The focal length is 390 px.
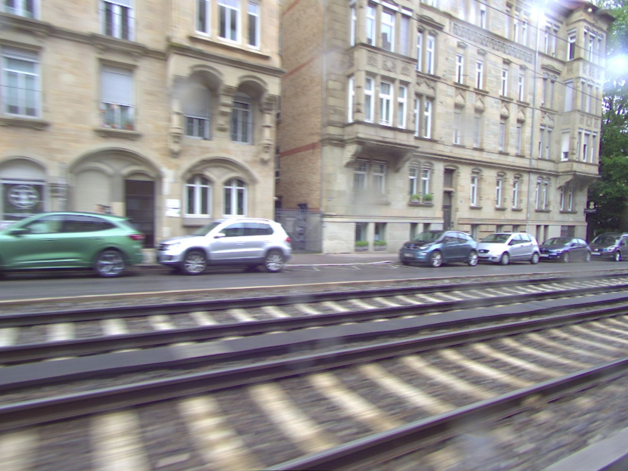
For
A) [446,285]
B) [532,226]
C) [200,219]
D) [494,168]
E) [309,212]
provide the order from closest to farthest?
[446,285], [200,219], [309,212], [494,168], [532,226]

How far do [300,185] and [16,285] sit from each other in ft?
47.3

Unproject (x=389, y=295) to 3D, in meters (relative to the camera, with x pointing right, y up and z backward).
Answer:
(1.66, -1.28, -8.67)

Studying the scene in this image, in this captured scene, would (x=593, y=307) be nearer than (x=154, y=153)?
Yes

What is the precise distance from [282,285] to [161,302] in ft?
8.53

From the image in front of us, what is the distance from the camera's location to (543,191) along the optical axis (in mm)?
30386

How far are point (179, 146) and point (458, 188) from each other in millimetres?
17239

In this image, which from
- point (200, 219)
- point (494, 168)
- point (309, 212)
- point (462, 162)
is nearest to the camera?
point (200, 219)

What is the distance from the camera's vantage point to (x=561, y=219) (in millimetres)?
31402

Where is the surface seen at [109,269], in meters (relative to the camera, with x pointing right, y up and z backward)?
(-5.21, -0.83, -9.56)

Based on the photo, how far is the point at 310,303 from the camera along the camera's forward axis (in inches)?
292

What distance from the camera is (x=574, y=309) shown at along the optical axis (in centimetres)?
729

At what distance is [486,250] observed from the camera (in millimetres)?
19534

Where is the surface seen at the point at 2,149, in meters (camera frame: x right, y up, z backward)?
(-10.06, 2.67, -11.97)

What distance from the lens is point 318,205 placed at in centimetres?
1961

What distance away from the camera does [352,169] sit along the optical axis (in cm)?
2027

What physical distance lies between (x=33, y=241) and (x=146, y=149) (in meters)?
6.48

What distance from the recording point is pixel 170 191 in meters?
15.0

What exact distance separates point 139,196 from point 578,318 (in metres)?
14.2

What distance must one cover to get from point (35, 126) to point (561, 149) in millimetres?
33651

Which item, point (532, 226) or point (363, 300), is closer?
point (363, 300)

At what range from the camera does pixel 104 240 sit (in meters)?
9.63

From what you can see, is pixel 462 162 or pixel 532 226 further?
pixel 532 226
